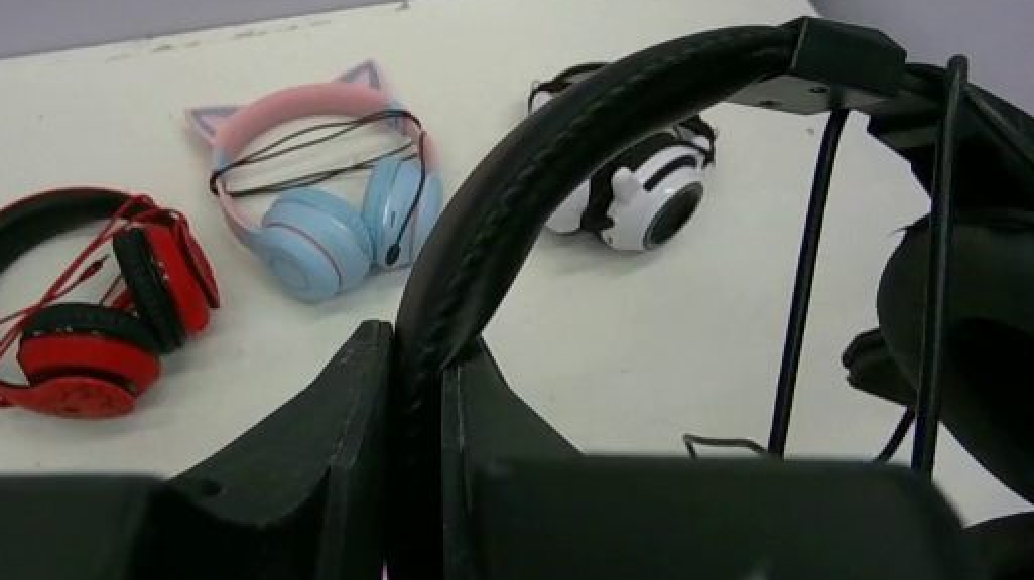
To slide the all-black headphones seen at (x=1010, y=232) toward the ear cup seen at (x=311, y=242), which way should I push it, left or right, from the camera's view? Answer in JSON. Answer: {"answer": "left"}
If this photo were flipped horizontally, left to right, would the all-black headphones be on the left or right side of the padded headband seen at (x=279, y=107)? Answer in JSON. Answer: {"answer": "left"}
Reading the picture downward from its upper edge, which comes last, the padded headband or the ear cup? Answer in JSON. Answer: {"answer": "the ear cup"}
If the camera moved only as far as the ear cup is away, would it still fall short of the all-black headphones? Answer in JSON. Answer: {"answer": "no"}
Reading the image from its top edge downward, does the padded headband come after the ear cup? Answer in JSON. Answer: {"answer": "no"}
